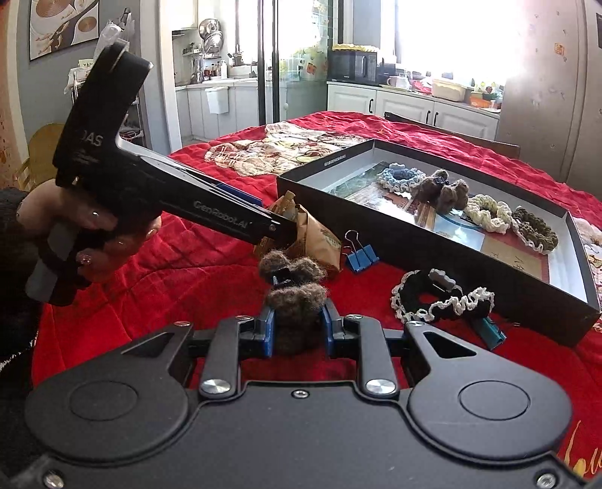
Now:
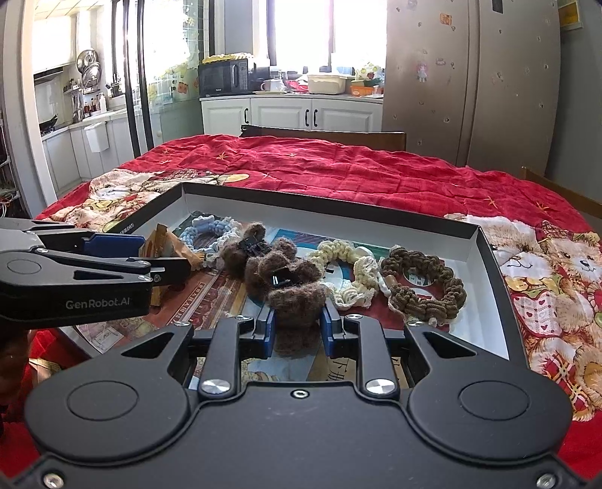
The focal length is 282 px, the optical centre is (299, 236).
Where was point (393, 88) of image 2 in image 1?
[509, 106]
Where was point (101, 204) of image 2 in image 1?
[280, 144]
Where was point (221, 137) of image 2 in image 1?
[374, 117]
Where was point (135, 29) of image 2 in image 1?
[270, 8]
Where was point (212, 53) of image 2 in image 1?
[340, 41]
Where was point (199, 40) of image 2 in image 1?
[328, 27]
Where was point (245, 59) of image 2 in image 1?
[374, 53]
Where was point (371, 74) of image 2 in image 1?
[490, 89]
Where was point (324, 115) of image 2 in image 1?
[444, 119]
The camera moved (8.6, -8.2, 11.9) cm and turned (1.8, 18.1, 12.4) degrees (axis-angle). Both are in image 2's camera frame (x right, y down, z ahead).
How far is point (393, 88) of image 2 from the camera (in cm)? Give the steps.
Match in image 1: (509, 106)
Lens distortion: too large to triangulate
Depth by eye ≈ 112.1 cm
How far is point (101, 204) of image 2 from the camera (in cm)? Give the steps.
Match in image 1: (280, 144)
Lens distortion: too large to triangulate
Depth by eye ≈ 35.4 cm
